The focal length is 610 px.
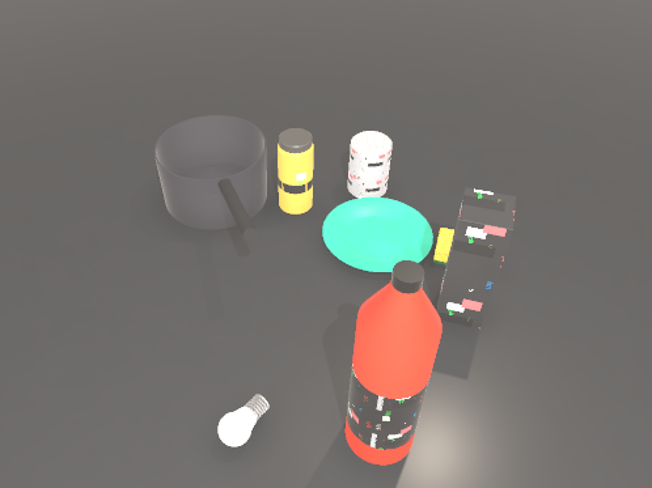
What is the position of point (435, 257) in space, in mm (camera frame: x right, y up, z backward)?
(179, -21, -1027)

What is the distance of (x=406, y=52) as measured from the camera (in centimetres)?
156.8

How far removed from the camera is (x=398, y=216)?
43.55 inches

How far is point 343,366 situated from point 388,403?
0.207 meters

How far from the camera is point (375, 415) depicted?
0.704 m

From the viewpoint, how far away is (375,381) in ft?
2.167

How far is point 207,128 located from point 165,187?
16.7cm

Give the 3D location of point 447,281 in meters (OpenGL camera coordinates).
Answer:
(0.172, -0.054, -0.892)

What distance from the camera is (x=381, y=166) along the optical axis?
43.16 inches

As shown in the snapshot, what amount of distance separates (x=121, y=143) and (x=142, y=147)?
50 millimetres

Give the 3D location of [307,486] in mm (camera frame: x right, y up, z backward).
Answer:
(-24, -299, -757)

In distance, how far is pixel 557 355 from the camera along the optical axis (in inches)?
36.01

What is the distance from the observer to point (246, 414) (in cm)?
78.2

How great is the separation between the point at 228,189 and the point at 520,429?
0.547 m

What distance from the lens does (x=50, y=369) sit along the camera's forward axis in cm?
85.6

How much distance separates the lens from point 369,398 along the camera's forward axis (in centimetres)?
68.7
